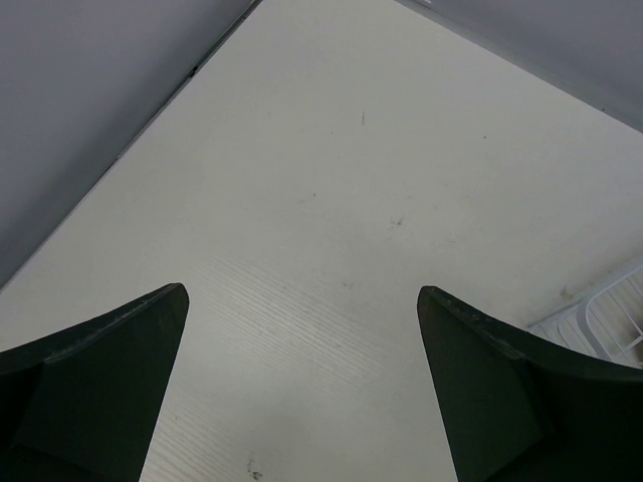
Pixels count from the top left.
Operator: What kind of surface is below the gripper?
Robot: A pale, flat surface with small dark marks
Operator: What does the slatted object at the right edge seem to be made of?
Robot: White plastic or coated wire
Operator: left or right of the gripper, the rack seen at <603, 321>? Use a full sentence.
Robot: Measured against the claw, the rack seen at <603, 321> lies right.
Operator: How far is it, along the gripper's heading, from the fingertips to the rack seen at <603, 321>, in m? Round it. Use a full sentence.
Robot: Only counting the approach direction, the rack seen at <603, 321> is forward of the fingertip plane by 0.12 m.
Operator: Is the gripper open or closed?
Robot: The gripper is open, with a wide gap between its fingers.
